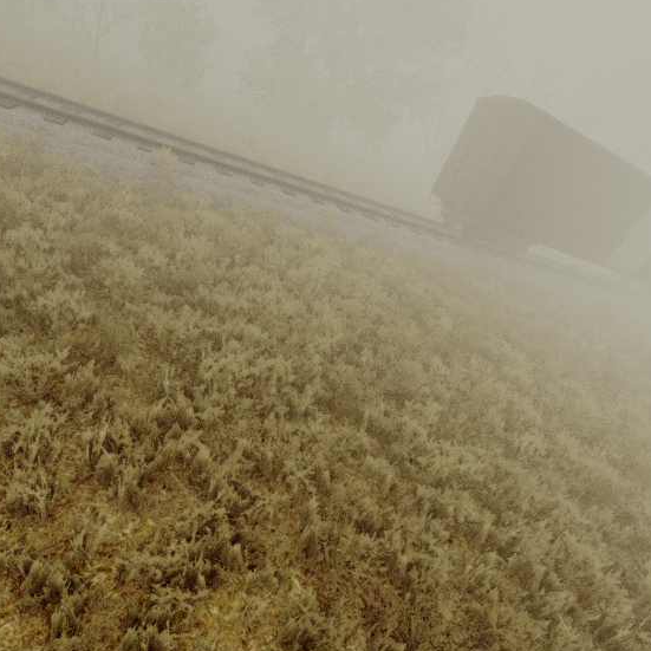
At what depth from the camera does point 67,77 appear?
1447 cm

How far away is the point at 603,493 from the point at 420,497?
3.26 m

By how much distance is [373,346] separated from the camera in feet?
23.7

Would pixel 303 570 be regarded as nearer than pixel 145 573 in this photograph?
No

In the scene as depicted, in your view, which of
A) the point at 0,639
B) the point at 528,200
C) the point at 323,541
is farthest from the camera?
the point at 528,200

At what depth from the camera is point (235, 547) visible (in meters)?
2.99

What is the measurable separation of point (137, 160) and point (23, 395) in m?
7.46

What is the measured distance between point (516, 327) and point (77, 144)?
38.7 ft

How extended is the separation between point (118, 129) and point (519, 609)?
12.1m

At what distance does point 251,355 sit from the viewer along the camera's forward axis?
5.24 m

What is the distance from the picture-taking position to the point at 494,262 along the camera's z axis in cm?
1496

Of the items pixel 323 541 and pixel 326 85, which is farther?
pixel 326 85

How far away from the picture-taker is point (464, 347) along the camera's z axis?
7.98 meters

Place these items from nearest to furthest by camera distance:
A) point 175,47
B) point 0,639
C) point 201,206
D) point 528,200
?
point 0,639 → point 201,206 → point 528,200 → point 175,47

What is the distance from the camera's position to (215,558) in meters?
3.25

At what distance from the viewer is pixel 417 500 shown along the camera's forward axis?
4394 mm

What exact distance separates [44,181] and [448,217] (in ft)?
43.1

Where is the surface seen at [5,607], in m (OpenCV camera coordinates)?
(-2.14, 1.89, 2.54)

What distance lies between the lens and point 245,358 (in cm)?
467

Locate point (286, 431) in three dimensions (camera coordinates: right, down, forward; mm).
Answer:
(-434, 1190, 4234)

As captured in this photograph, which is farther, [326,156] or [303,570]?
[326,156]

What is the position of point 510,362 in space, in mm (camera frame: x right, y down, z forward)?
(3882, 769, 7890)
